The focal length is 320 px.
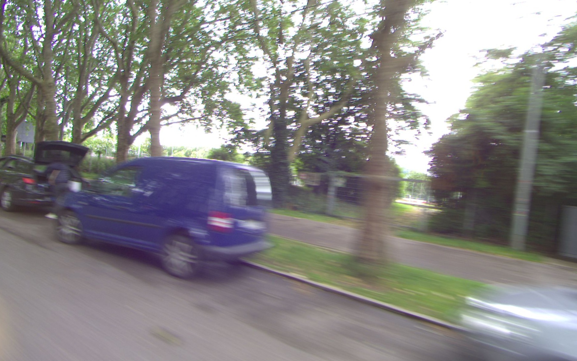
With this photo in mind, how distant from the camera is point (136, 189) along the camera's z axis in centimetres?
534

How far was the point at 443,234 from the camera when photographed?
42.4 feet

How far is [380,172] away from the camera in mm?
6017

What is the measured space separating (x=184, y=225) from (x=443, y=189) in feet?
41.2

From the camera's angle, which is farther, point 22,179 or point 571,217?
point 571,217

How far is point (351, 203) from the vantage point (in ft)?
82.4

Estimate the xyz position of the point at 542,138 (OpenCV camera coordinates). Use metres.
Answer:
(9.67, -1.54, 12.04)

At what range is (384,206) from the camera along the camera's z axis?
19.9 ft

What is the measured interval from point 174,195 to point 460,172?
11669mm

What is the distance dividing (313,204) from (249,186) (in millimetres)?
10947

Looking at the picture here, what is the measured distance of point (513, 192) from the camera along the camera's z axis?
1179cm

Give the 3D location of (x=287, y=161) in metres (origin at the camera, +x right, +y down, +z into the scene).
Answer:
(-0.03, -0.96, 16.47)

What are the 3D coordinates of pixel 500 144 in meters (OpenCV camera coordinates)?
(7.49, -1.21, 11.16)

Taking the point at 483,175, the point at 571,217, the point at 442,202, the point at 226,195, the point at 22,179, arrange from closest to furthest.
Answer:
the point at 226,195 < the point at 22,179 < the point at 571,217 < the point at 483,175 < the point at 442,202

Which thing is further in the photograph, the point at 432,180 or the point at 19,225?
the point at 432,180

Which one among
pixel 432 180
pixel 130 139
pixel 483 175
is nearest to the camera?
pixel 483 175

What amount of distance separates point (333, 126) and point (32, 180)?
17593mm

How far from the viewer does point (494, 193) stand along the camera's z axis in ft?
47.7

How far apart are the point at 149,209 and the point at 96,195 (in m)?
1.32

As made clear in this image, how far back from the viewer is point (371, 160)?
6144 millimetres

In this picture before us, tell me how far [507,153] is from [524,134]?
3.33 feet

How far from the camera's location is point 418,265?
733 centimetres

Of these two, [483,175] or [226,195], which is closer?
[226,195]
